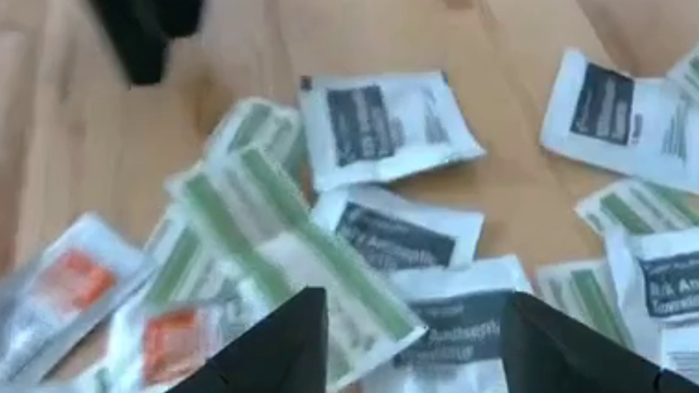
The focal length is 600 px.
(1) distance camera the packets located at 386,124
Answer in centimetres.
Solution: 21.0 centimetres
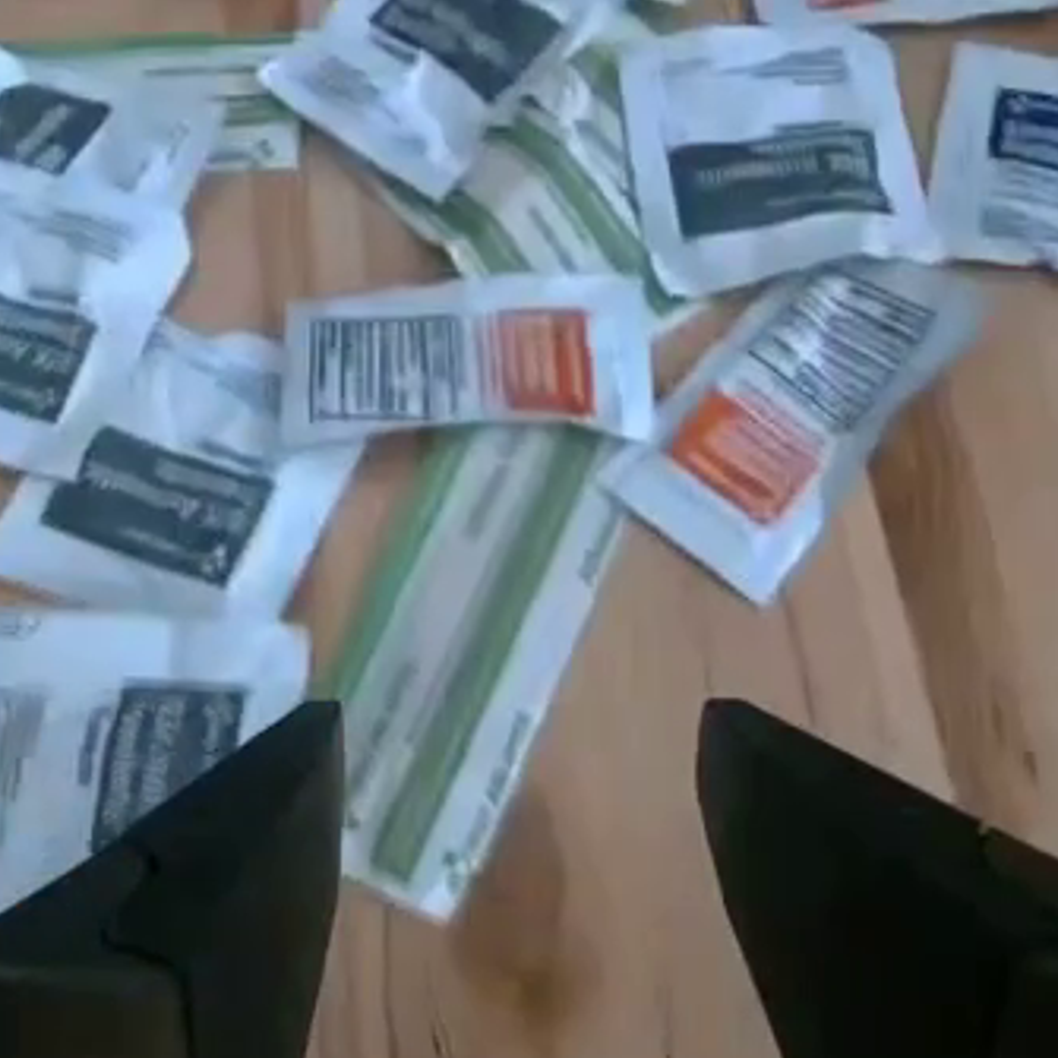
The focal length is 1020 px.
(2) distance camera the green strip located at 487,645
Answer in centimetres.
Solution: 15.6 centimetres
